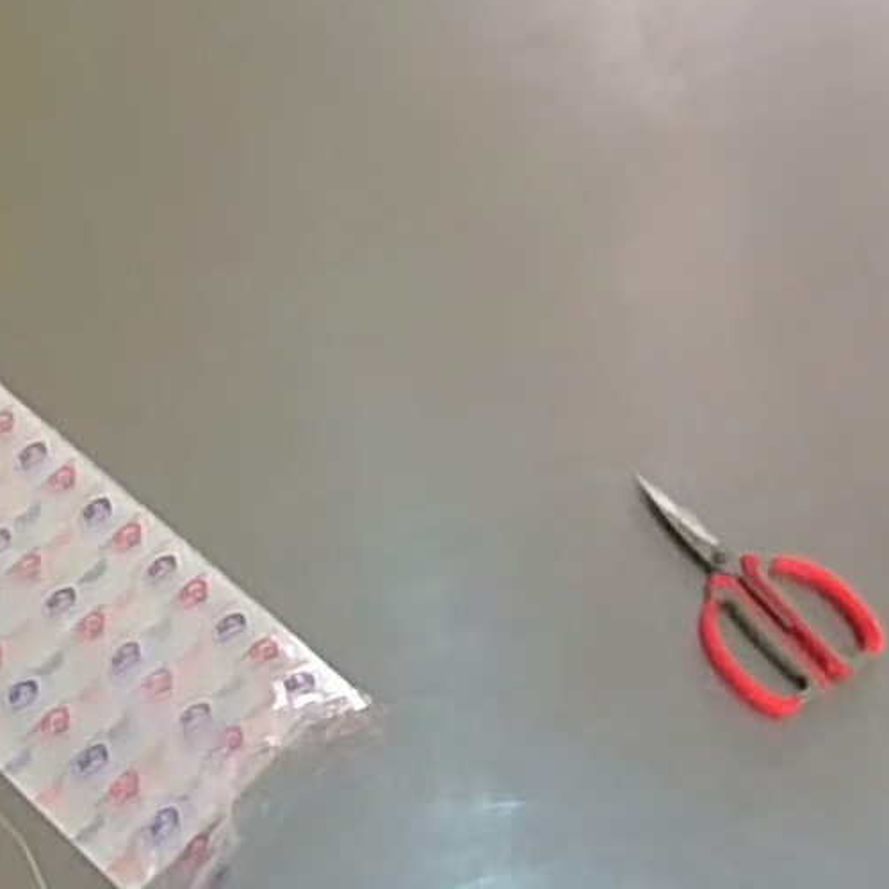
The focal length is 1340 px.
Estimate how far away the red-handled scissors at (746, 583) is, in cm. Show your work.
Edge pixels: (638, 474), (845, 682)
True size parallel to the image plane ≈ 15.6 cm
Size in pixels = √((845 − 638)² + (682 − 474)²) = 293 px
Distance from the camera = focal length × true size ÷ size in pixels = 1340 × 15.6 ÷ 293 = 71.3 cm
